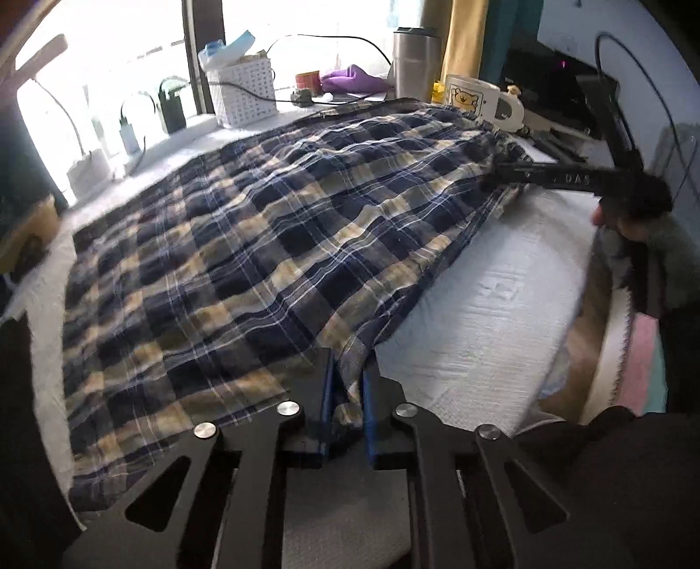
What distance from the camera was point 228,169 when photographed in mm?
227

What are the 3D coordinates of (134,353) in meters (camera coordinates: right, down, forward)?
(-0.121, 0.038, 0.116)

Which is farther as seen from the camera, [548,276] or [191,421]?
[548,276]

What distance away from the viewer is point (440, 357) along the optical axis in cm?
13.5

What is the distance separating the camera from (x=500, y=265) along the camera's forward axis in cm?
17.2

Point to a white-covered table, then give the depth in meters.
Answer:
[503, 298], 0.156 meters

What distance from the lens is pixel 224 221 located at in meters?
0.171

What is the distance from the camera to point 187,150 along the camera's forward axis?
33.8 cm

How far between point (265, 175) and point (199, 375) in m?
0.164

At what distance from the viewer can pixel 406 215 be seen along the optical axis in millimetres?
166

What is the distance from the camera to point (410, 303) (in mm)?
136

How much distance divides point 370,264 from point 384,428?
89mm

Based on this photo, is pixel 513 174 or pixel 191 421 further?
pixel 513 174

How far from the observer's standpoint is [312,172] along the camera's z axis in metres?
0.187

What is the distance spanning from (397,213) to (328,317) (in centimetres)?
8.5

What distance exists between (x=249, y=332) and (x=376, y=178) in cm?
14.1

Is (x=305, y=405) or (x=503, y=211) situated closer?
(x=305, y=405)

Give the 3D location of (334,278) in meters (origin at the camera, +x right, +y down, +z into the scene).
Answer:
(-0.005, -0.004, 0.135)
